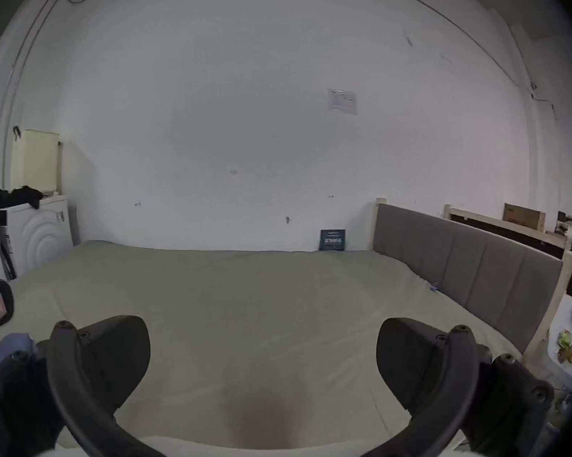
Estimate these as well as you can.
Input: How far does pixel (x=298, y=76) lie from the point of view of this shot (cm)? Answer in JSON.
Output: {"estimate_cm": 105.9}
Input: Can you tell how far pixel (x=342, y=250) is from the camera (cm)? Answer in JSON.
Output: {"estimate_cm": 136.4}
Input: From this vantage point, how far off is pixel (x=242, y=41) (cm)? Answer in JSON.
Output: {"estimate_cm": 93.6}
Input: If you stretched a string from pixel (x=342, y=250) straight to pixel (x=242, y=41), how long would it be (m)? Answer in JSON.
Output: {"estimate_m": 1.566}
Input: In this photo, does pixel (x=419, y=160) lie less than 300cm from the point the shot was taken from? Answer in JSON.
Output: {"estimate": true}
